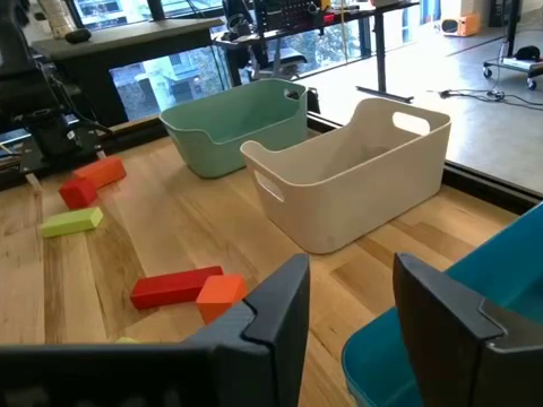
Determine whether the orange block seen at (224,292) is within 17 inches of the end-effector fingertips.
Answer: Yes
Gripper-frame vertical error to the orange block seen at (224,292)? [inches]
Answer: 4.2 inches down
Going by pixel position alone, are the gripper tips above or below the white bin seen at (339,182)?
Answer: Below
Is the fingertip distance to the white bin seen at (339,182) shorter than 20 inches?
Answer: Yes
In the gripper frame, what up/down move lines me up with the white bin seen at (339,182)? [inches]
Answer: 1.4 inches down
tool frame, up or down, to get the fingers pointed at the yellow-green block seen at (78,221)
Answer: Down
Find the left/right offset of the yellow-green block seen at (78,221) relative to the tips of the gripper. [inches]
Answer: 11.9 inches to the left
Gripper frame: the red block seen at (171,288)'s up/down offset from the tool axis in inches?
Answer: 4.9 inches down
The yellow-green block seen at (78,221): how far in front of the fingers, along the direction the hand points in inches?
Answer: 12.0 inches
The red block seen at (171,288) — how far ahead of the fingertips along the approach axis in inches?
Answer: 6.9 inches
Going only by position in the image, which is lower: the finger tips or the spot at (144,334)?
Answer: The spot at (144,334)
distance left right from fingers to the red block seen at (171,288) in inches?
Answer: 5.5 inches to the left
